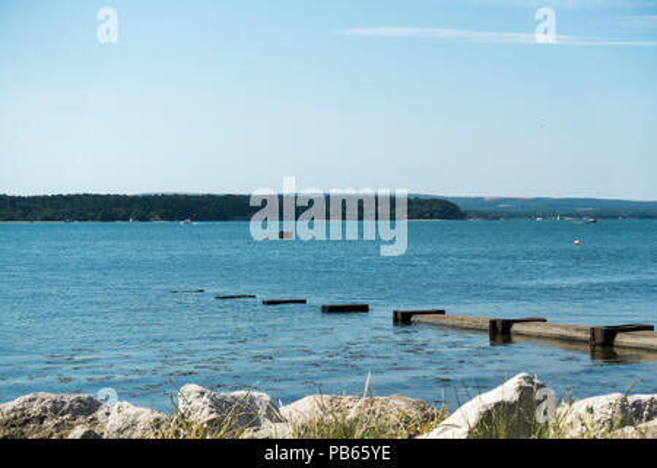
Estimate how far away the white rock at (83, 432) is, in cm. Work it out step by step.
Endpoints: (66, 435), (101, 435)
True size: about 30.5 cm
Size in the image = 101 - 66 = 35 px
Focal length: about 830 px
Depth = focal length * true size / size in the image = 830 * 30.5 / 35 = 723.3 cm
